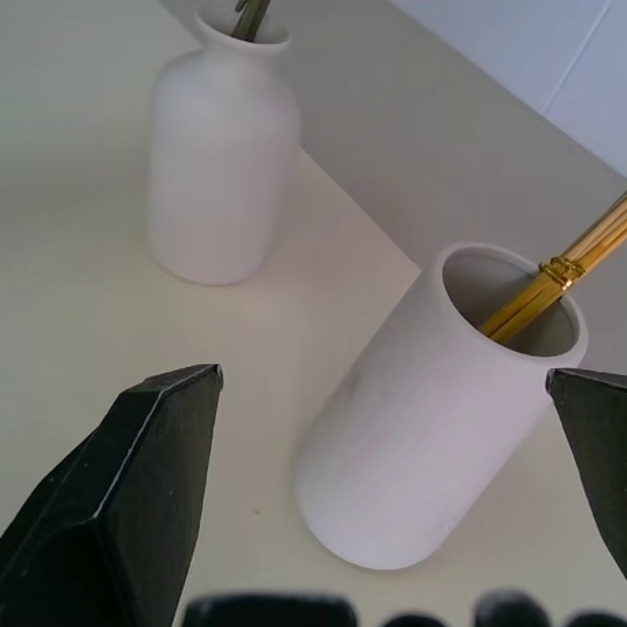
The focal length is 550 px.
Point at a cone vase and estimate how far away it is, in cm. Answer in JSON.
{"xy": [418, 438], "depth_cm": 19.2}
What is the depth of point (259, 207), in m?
0.302
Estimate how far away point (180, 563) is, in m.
0.079
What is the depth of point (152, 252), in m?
0.331
